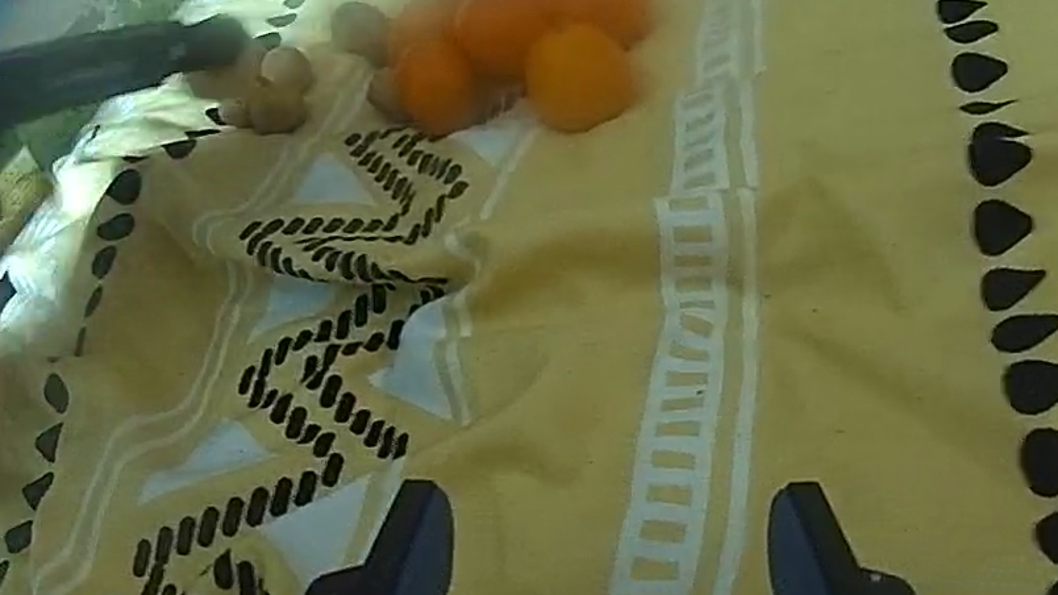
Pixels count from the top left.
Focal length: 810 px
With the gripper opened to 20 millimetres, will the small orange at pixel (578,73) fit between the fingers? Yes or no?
No.
